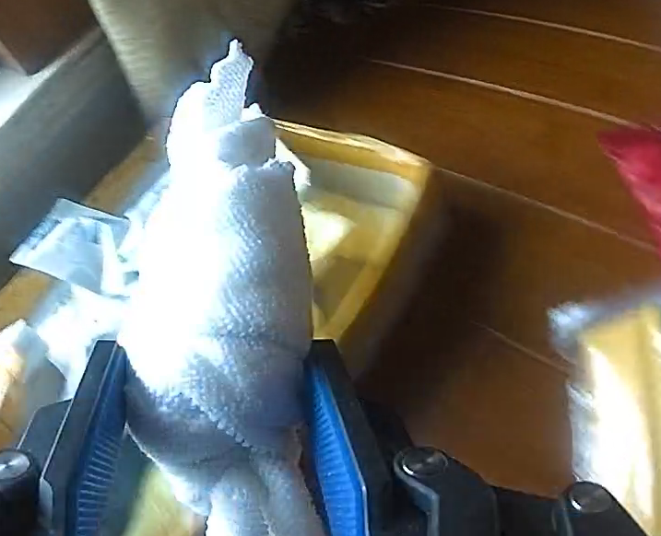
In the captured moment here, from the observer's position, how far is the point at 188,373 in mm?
103

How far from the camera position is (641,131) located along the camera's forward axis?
226 mm

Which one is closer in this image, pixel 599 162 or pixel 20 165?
pixel 599 162

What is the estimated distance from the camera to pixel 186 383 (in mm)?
103

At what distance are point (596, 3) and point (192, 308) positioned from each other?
32.1 cm

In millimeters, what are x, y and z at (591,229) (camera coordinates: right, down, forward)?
(115, -14, 229)

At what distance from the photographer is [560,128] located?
0.261 metres

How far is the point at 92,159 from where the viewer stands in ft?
1.087

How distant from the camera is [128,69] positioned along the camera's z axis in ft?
0.971

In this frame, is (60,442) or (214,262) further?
(214,262)

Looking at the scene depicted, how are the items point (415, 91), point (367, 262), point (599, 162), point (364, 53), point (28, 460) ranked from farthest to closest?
point (364, 53) > point (415, 91) > point (599, 162) > point (367, 262) > point (28, 460)

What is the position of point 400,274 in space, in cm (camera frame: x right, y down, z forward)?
(2.7, 0.3, 22.1)

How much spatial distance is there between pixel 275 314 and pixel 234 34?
234 millimetres

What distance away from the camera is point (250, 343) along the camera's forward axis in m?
0.107

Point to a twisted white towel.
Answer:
(228, 286)

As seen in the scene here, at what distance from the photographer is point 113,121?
330 millimetres

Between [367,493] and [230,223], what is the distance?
65 mm

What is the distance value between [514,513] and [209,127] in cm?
11.1
